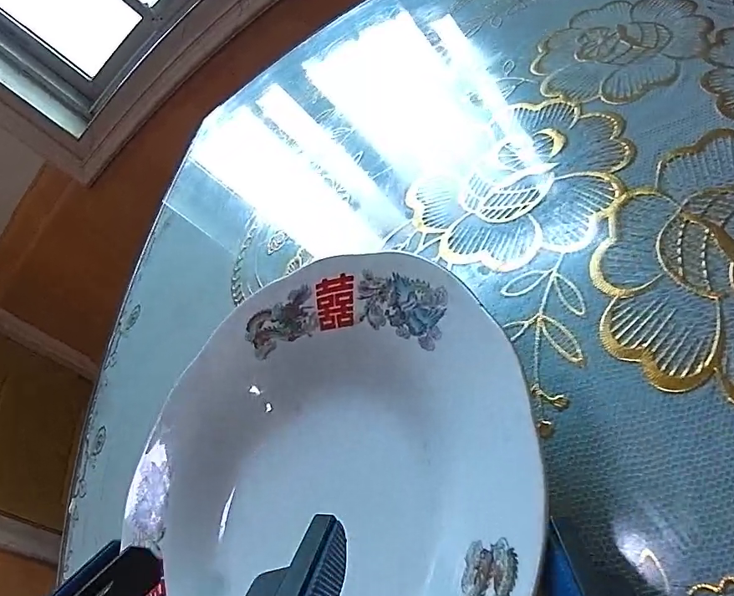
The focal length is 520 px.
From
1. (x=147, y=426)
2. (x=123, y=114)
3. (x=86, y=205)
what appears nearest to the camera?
(x=147, y=426)

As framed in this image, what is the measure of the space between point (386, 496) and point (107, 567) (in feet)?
0.379

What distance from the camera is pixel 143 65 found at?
1.254 meters

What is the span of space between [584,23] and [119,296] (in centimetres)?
206.7

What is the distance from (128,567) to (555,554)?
0.534ft

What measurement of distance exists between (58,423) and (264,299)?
8.357 feet

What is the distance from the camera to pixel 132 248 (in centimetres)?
176.4

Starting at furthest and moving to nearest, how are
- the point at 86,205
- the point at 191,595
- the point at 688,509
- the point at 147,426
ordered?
the point at 86,205 → the point at 147,426 → the point at 191,595 → the point at 688,509

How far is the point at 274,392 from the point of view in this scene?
21.3 cm

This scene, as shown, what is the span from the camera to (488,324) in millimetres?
133

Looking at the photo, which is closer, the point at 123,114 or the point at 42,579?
the point at 123,114

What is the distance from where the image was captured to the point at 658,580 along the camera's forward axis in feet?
0.336

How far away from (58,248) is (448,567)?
208.0 centimetres

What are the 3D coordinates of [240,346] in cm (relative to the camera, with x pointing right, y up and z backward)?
(-5.6, -2.0, -22.3)

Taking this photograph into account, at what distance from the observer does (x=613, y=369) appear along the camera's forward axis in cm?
14.5

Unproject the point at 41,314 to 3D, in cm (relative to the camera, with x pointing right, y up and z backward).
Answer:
(-154.0, -0.5, -208.5)

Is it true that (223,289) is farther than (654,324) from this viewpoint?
Yes

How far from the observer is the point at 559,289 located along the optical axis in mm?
174

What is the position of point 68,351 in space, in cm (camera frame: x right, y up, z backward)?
(-152.1, -20.0, -229.9)

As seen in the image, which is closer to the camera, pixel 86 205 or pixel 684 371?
pixel 684 371

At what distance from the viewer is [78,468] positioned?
1.271 feet

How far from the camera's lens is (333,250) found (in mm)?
280

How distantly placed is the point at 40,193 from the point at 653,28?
188.9 centimetres
